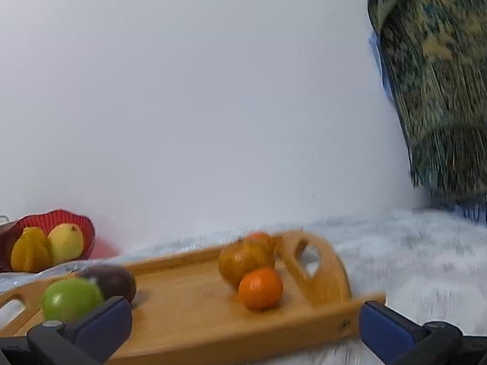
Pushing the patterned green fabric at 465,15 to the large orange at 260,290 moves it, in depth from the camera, closer
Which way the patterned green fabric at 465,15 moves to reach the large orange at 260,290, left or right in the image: left.
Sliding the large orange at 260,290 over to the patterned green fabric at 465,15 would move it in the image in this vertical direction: up.
